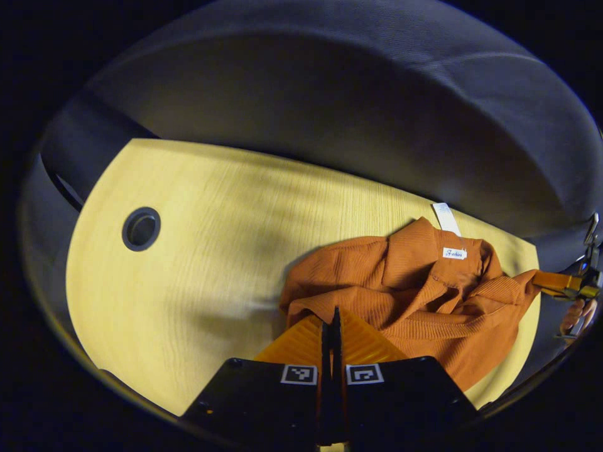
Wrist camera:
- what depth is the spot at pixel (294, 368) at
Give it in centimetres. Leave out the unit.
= 6.4
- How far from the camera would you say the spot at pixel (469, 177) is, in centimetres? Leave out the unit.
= 18.7
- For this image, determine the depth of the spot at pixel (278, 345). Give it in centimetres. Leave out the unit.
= 9.1
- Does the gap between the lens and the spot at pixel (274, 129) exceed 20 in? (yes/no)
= No
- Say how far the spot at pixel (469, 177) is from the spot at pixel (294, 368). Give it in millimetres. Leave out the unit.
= 291
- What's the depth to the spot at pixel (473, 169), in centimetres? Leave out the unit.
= 16.9
